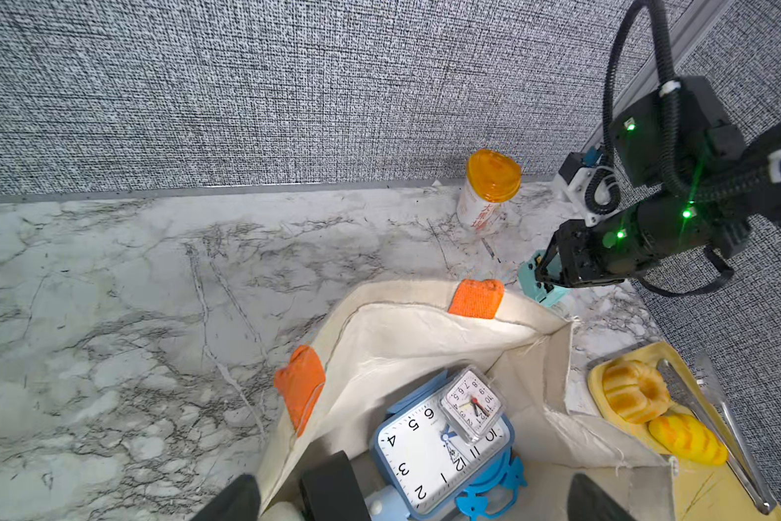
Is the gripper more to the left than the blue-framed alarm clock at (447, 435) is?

yes

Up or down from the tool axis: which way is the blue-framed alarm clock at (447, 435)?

down

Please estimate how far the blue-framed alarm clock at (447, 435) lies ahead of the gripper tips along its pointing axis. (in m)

0.199 meters

